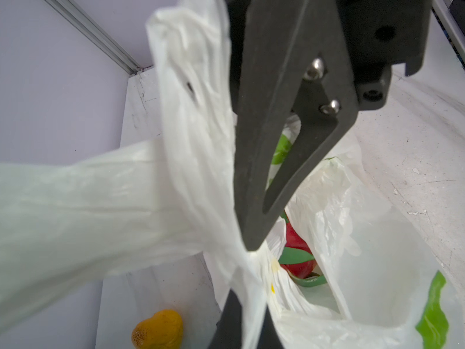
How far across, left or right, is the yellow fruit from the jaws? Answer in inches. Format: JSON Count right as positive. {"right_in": -5.0}
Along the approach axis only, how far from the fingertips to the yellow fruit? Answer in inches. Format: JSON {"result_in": 3.8}
